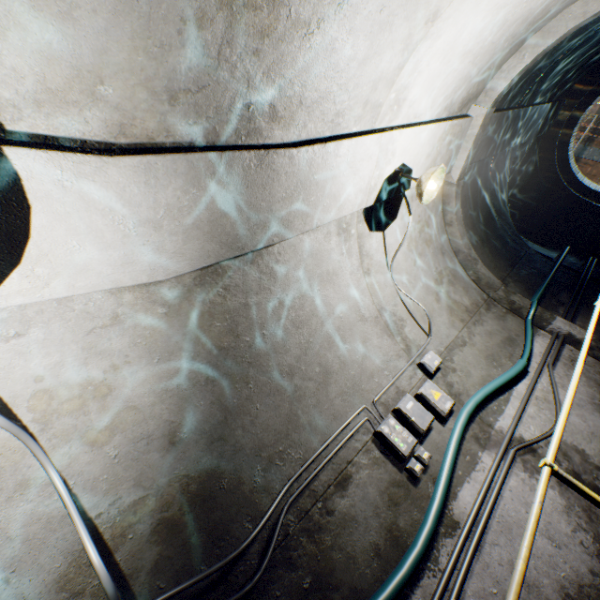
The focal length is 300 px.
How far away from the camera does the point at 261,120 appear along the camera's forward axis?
6.88 ft

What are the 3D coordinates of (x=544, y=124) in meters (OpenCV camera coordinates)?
(6.59, -4.74, 8.09)

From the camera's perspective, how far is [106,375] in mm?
2074

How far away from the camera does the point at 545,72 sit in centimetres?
557

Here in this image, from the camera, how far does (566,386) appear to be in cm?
424

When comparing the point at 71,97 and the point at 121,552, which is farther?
the point at 121,552

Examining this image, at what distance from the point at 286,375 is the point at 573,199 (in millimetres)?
11239

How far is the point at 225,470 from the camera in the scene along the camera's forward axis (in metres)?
2.55

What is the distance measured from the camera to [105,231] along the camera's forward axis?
1683 millimetres

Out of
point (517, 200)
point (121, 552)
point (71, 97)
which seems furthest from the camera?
point (517, 200)

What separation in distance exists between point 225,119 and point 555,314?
251 inches

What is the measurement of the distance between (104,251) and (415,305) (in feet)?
13.5

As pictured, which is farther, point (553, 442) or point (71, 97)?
point (553, 442)

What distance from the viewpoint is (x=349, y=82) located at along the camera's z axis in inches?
93.7

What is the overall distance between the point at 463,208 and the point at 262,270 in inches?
198

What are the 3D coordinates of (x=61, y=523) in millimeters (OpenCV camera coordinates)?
(-1449, 1358, 1822)

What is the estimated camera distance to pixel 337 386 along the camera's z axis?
3461mm

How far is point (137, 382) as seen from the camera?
7.30 ft

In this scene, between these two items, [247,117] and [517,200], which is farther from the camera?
[517,200]

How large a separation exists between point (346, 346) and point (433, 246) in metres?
2.78

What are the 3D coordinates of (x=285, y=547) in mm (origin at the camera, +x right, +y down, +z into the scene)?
(-119, 2029, 2455)

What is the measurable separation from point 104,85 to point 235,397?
2.37 meters

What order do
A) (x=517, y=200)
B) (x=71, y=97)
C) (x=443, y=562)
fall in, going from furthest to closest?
(x=517, y=200) → (x=443, y=562) → (x=71, y=97)
